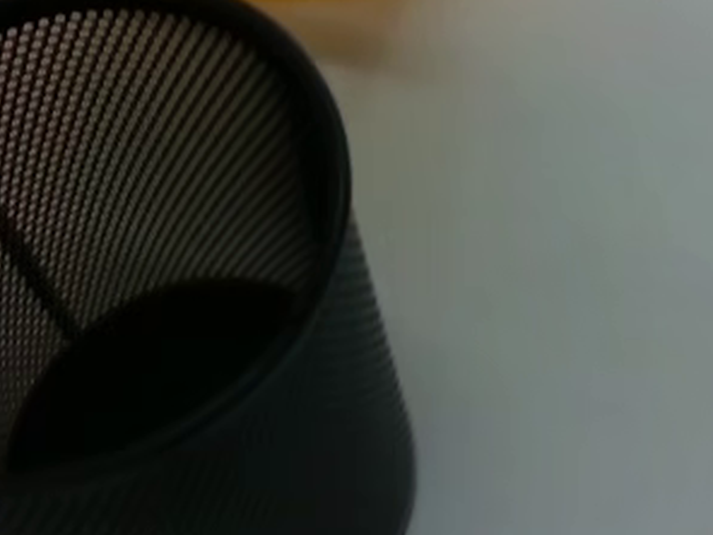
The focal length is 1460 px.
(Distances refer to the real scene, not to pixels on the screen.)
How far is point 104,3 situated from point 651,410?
0.130 metres

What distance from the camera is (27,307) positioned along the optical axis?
272 mm

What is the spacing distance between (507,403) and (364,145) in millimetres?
69

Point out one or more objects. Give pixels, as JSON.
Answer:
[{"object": "black mesh pen holder", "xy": [124, 374]}]

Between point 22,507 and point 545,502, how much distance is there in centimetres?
11.4

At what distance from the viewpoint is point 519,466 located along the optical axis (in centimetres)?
28.0

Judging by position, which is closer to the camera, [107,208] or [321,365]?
[321,365]

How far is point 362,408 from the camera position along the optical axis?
229mm

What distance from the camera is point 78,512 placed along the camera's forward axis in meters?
0.197

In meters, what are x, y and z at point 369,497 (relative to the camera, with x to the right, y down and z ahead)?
(0.002, 0.039, 0.249)

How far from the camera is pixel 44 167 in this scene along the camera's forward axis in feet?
0.832

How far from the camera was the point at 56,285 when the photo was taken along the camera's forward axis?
275mm

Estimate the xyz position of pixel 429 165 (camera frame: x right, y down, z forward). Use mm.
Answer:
(16, -22, 315)

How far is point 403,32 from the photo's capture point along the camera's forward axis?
0.334 m

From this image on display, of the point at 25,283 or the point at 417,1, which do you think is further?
the point at 417,1

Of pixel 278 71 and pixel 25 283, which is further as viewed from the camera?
pixel 25 283

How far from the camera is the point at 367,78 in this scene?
0.329 meters

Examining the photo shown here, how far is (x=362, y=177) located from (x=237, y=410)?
130mm
